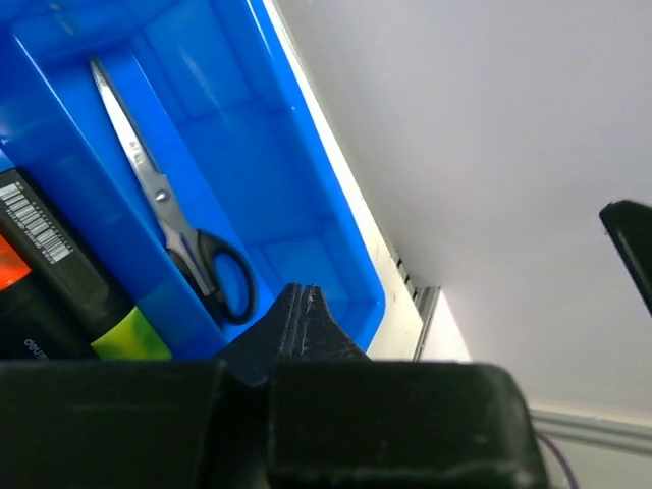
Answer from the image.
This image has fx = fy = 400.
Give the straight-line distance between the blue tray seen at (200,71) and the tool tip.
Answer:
4.8 inches
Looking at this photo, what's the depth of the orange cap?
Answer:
5.6 inches
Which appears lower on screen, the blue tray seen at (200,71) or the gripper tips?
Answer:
the gripper tips
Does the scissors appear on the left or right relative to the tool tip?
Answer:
left
